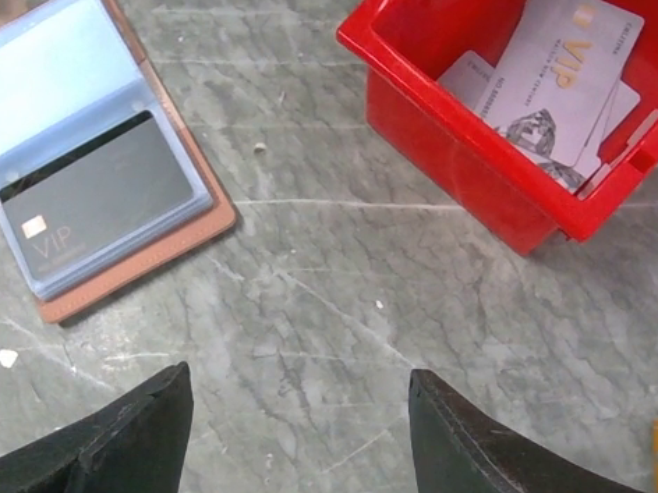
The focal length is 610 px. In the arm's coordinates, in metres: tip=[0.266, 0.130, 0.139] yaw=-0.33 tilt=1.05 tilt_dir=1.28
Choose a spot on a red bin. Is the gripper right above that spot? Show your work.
Red bin: at (471, 145)
Where the gripper would land: (326, 400)
Gap right in the image ≈ 0.057 m
Gap up in the image ≈ 0.087 m
Image right, in the arm's axes = (cos(yaw), sin(yaw)) = (cos(-0.33), sin(-0.33)) = (0.946, -0.324)
Image up, in the arm's axes = (-sin(yaw), cos(yaw)) = (0.324, 0.946)
Move = gap right × image right + gap up × image up = 0.057 × (0.946, -0.324) + 0.087 × (0.324, 0.946) = (0.082, 0.064) m
New position = tip + move = (0.266, 0.130) + (0.082, 0.064) = (0.348, 0.194) m
Length of the move = √(0.082² + 0.064²) = 0.104 m
Lined up (within 0.02 m)? 0.104 ≥ 0.02, so no
